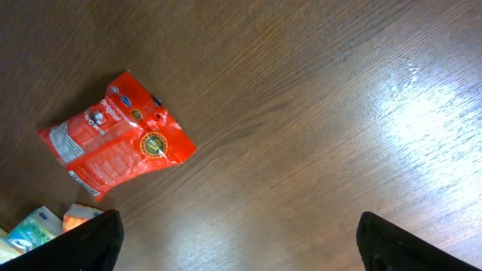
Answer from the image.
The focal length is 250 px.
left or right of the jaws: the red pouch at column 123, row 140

left

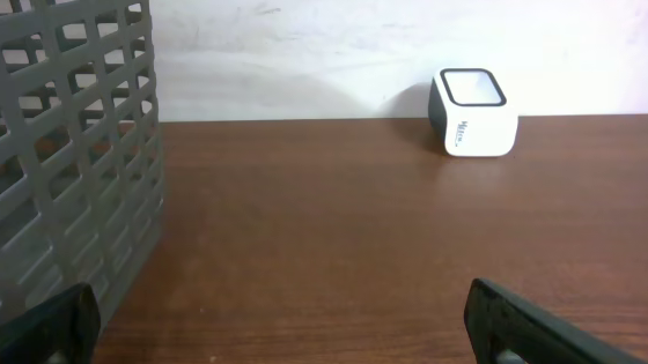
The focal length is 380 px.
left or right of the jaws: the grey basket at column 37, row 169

left

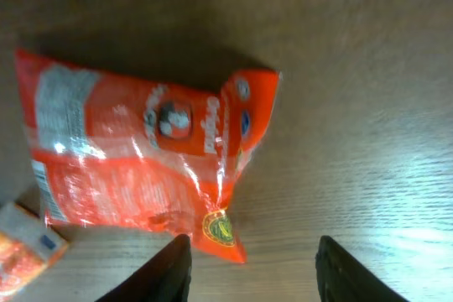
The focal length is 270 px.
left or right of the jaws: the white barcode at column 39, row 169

left

